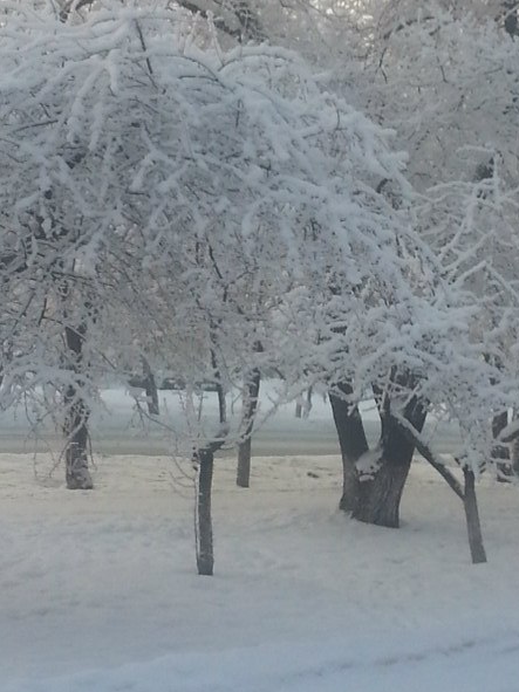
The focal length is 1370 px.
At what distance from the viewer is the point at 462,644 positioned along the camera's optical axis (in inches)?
385

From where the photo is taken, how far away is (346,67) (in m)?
13.9

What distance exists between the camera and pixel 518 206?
41.8ft

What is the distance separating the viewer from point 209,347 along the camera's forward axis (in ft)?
32.6

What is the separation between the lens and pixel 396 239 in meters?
9.41

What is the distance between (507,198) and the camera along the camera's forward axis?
1242cm

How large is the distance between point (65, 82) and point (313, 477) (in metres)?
14.0

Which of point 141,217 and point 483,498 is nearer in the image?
point 141,217

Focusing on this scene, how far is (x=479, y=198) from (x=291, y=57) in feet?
14.1

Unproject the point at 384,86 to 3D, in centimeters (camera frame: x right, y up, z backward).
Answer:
(129, 268, -1402)

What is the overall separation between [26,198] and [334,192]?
188cm

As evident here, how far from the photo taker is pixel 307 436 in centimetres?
3554

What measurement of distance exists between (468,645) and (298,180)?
145 inches

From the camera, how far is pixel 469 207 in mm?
12158

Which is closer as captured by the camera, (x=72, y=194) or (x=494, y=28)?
(x=72, y=194)

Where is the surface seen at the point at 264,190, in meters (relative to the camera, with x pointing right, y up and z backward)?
(0.03, 0.93, -8.19)

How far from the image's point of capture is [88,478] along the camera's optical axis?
18750mm

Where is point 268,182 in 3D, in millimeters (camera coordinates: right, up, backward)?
(56, 993, -8311)

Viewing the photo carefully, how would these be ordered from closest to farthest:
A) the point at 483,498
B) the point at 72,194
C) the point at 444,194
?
the point at 72,194, the point at 444,194, the point at 483,498

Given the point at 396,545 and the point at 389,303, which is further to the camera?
the point at 396,545

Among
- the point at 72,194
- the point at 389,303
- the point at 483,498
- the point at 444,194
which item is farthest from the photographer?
the point at 483,498

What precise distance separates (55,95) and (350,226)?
6.39ft

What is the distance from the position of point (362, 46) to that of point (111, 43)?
7.52 m
